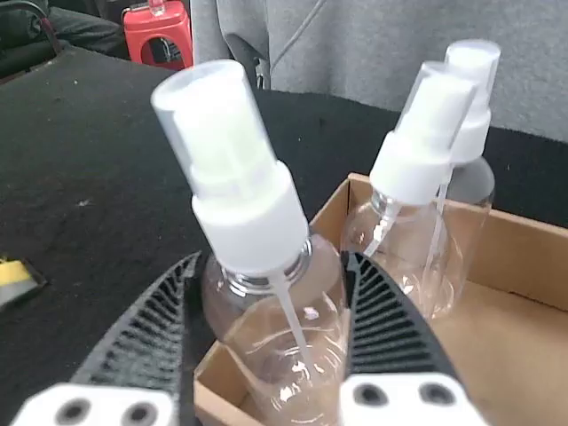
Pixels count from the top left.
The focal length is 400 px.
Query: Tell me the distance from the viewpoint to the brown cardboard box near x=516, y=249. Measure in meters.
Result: The depth is 0.212 m.
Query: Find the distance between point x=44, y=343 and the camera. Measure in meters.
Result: Roughly 0.241 m from the viewpoint.
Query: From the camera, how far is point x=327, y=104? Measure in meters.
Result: I'd say 0.434 m.
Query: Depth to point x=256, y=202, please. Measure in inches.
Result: 3.6 in from the camera.
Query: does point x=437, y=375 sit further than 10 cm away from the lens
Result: No
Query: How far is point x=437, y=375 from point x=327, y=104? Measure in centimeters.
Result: Approximately 38.2 cm.
